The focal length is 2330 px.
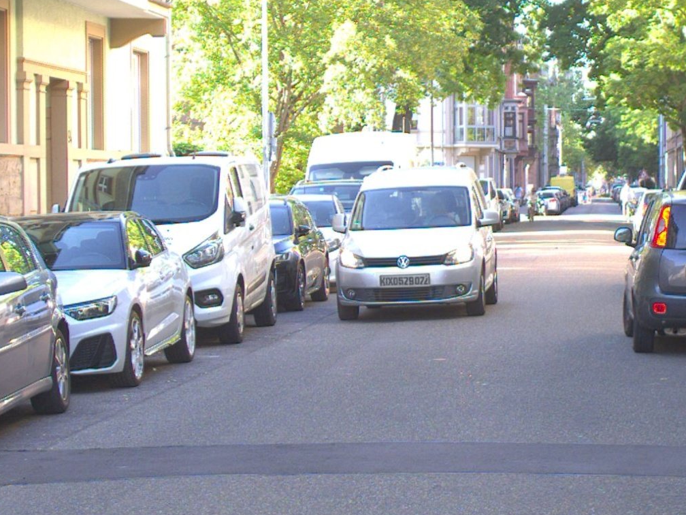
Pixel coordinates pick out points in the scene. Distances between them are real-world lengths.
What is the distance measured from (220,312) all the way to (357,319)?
4.58m

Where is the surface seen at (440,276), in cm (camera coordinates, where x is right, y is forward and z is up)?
(115, 2740, -22)

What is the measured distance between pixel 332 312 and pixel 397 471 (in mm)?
16683

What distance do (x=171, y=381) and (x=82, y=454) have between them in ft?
18.0

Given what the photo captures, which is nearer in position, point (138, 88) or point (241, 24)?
point (138, 88)

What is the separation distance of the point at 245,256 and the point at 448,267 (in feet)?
13.7

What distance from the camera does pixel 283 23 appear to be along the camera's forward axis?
56.3 m

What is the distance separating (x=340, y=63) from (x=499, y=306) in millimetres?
33736

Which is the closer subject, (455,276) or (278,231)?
(278,231)

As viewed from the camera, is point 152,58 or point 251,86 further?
point 251,86

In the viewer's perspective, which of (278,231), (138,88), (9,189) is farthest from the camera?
(138,88)

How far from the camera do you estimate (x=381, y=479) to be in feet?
40.0

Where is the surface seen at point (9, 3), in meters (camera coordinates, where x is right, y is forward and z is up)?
(-4.42, 30.94, 3.36)

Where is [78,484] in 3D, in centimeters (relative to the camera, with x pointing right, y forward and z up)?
(-140, 1239, -119)

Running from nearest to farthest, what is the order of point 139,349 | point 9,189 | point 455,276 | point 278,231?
1. point 139,349
2. point 278,231
3. point 455,276
4. point 9,189

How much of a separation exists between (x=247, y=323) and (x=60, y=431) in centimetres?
865

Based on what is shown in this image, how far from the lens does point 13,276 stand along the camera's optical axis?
14.5m

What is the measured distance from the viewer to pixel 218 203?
24178 millimetres

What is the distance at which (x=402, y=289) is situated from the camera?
27.6m

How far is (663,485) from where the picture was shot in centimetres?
1186

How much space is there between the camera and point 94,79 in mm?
35909

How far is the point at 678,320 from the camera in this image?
20.9 metres

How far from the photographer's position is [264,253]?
24.5m
